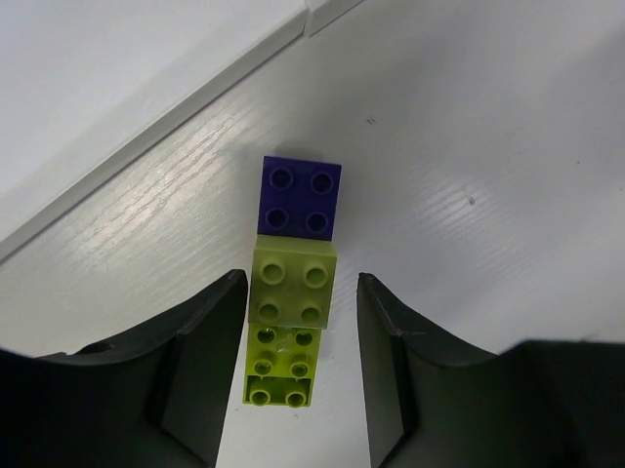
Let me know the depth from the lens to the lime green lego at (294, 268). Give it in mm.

142 mm

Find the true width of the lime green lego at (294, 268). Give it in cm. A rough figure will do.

3 cm

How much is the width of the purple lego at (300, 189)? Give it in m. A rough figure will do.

0.03 m

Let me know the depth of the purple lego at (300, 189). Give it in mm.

152 mm

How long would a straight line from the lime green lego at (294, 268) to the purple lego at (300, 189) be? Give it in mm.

32 mm

